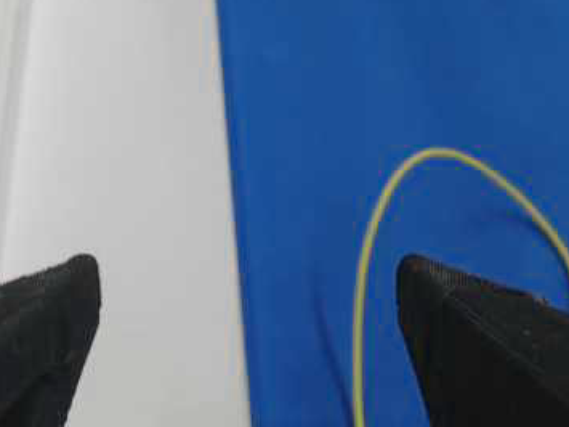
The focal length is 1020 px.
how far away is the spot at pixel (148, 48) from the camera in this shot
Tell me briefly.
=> Roughly 447 mm.
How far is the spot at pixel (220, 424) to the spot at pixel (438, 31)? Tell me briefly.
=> Estimated: 208 mm.
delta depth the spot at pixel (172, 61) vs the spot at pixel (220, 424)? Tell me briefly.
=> 115 mm more distance.
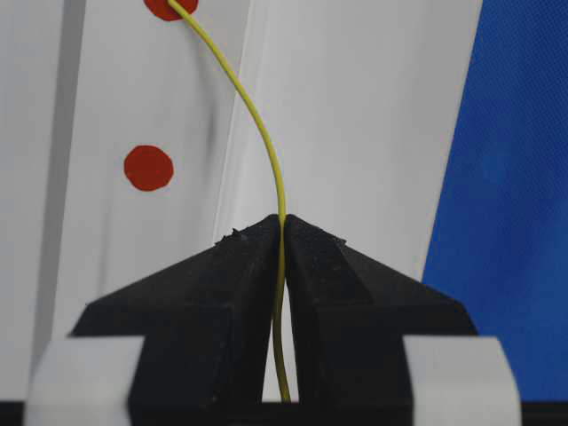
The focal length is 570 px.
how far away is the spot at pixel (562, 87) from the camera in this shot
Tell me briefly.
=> Roughly 215 mm.
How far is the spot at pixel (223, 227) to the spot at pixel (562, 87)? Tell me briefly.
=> Estimated: 141 mm.
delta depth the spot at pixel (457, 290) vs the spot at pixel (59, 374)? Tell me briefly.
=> 176 mm more distance.
